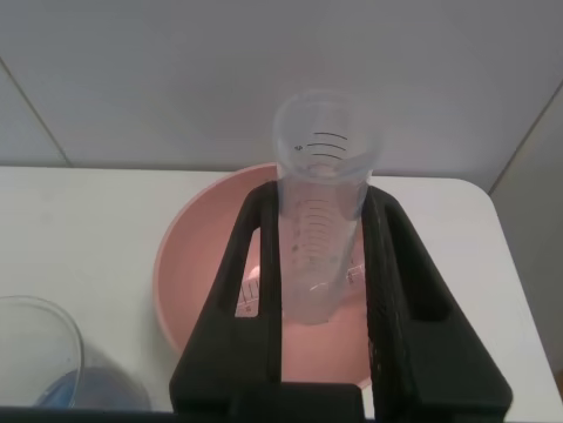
Question: Report the depth value at pixel <148, 132>. Reply in plain English.
Answer: That's 32.3cm.

Question: Depth difference? pixel <18, 115> vs. pixel <149, 29>. Reply in plain English.
Answer: Roughly 6.5cm.

Question: From this vantage point, how far off is pixel <481, 237>? Reply in plain English.
Answer: About 30.6cm from the camera.

